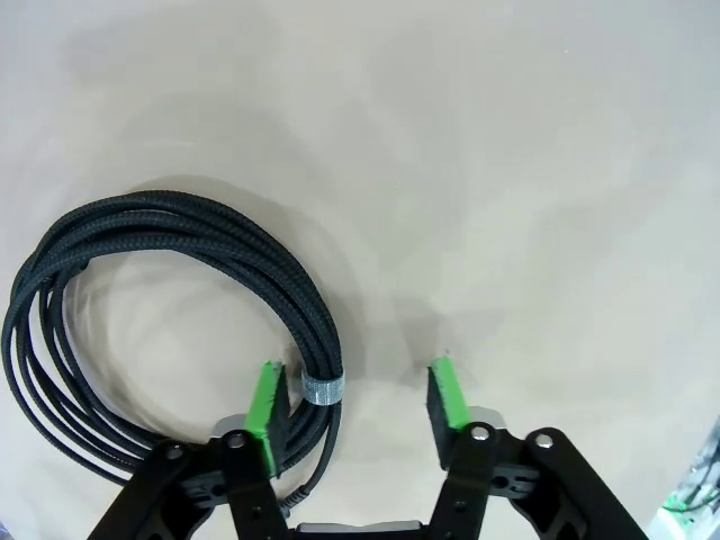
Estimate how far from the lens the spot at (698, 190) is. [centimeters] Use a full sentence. From the lens, the spot at (698, 190) is about 13.4 centimeters away.
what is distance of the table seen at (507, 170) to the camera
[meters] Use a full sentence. Seen from the camera, the table seen at (507, 170) lies at a depth of 0.131 meters.
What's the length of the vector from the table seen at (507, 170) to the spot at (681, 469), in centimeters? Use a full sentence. The real-world distance between the table seen at (507, 170) and the spot at (681, 469) is approximately 27.0 centimeters.
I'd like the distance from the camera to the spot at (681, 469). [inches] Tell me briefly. The spot at (681, 469) sits 8.2 inches from the camera.
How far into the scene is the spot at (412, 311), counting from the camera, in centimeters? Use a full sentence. In this image, the depth of the spot at (412, 311) is roughly 14.9 centimeters.
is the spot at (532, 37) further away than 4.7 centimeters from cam yes
